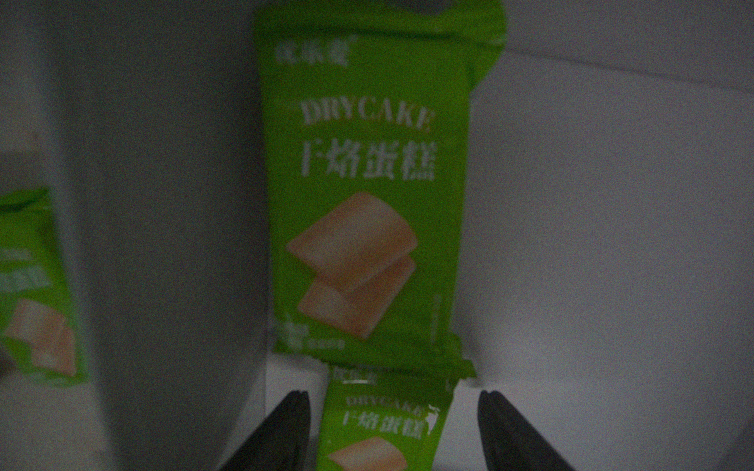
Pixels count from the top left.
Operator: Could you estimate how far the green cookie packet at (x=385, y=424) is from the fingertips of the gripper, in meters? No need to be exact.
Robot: around 0.01 m
